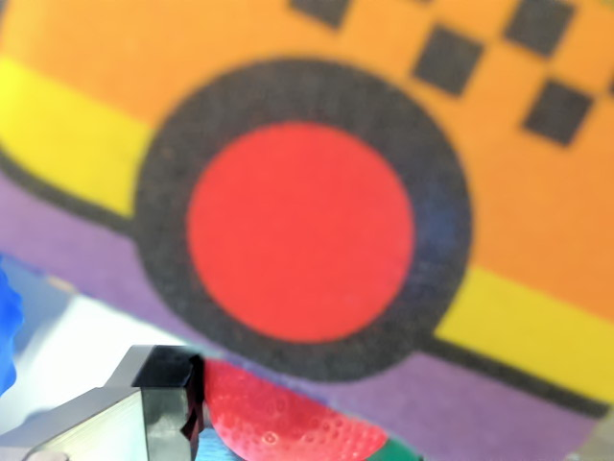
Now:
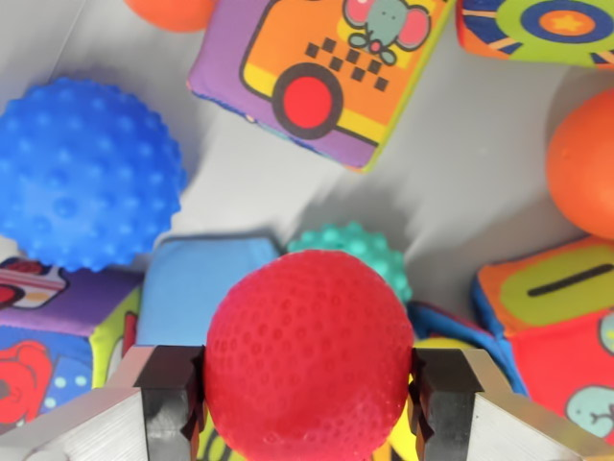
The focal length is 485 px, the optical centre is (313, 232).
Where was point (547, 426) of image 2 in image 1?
out of view
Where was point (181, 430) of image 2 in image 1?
on the gripper
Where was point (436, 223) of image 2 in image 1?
hidden
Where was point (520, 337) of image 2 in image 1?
out of view
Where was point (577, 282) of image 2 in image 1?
out of view
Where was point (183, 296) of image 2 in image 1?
out of view
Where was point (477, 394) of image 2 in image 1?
out of view
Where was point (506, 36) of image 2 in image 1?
out of view
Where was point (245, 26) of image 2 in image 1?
out of view
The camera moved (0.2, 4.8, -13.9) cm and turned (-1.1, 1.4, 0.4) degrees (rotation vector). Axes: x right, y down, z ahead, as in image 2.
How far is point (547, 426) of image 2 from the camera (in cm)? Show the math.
In image 1: out of view, so can't triangulate
Depth ≈ 8.1 cm
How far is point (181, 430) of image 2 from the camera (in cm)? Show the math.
In image 1: it moves with the camera, so can't triangulate
Depth ≈ 9.6 cm
